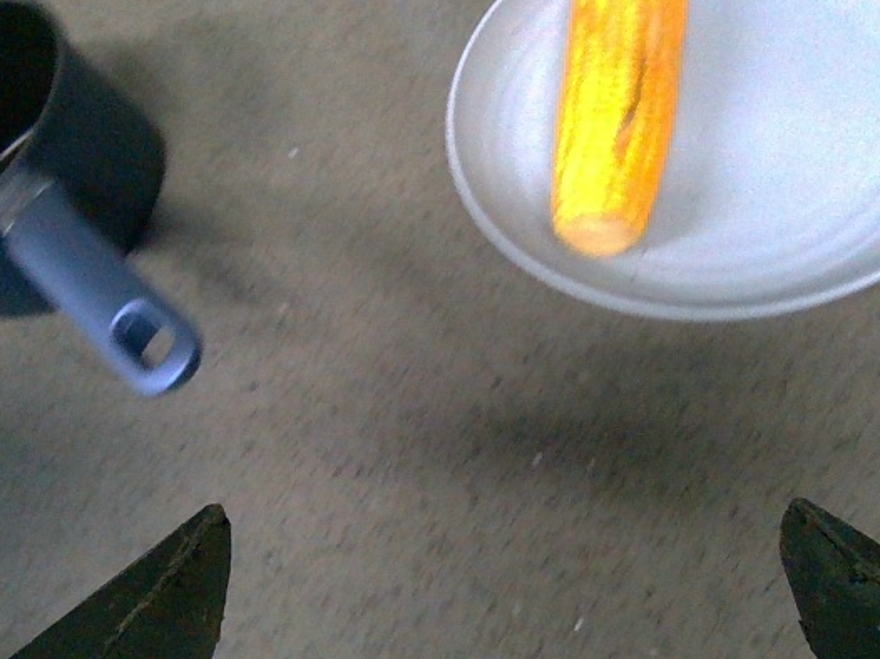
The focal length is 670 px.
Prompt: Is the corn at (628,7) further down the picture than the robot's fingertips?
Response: No.

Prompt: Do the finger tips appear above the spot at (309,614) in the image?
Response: Yes.

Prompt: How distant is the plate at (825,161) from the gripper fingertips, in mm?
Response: About 248 mm from the plate at (825,161).

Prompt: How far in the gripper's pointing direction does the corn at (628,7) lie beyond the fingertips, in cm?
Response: 23.1 cm forward.

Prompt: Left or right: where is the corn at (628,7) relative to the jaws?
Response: The answer is right.

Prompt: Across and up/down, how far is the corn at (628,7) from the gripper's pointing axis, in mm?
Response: It's 64 mm right and 63 mm up.

